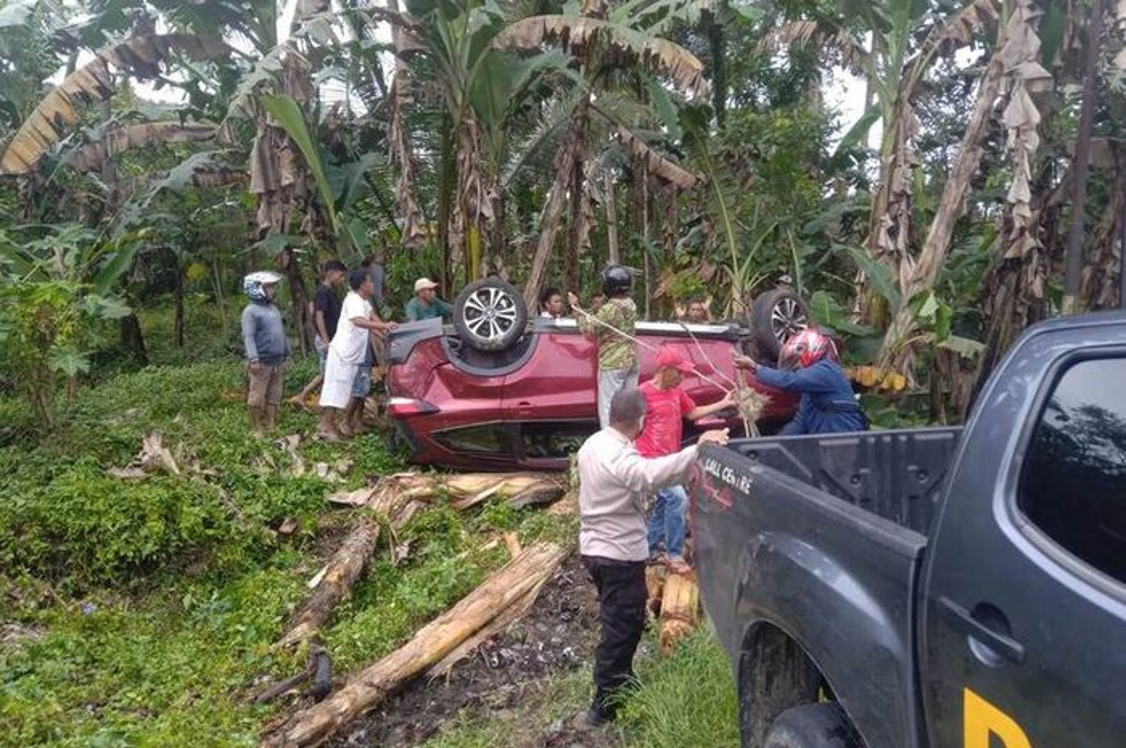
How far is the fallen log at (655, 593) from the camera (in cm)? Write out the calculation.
Endpoints: (660, 563), (652, 616)
Physical span ≈ 29.8 cm
Apparent span = sqrt((660 - 652)^2 + (616 - 563)^2) = 54 px
Focal length ≈ 950 px
Depth = focal length * physical span / apparent span = 950 * 29.8 / 54 = 524.3 cm
